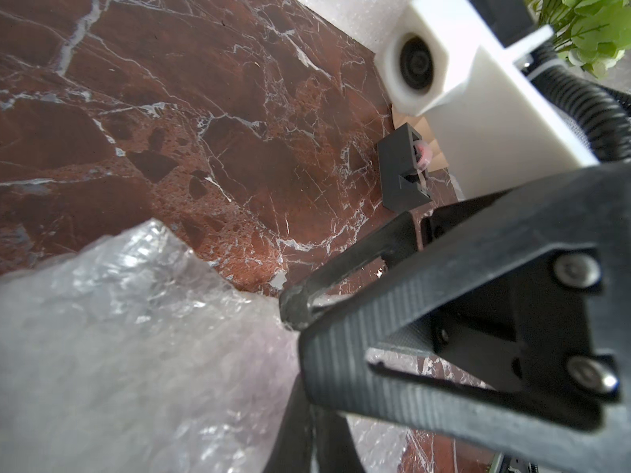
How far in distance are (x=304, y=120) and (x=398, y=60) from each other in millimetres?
236

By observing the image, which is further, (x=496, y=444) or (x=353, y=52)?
(x=353, y=52)

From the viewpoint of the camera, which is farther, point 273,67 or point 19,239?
point 273,67

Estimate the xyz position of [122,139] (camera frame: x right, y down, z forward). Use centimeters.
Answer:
(-13.5, -6.4, 18.6)

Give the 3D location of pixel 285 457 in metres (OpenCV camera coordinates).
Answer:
(-0.007, 0.047, 0.061)

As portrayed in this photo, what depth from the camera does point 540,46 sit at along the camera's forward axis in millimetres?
105

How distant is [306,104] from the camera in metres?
0.34

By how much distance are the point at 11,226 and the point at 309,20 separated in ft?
1.41

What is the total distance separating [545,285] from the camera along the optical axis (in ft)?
0.20

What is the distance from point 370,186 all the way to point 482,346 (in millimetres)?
306

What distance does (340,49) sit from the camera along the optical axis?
0.44m

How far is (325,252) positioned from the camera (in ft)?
0.95

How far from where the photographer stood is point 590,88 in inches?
3.71

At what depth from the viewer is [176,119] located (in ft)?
0.71

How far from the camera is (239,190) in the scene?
23.9 cm

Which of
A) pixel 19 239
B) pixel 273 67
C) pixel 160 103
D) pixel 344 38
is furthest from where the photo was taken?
pixel 344 38

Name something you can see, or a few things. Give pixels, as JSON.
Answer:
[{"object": "wrap", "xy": [81, 348]}]

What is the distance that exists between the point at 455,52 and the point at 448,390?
0.10 metres
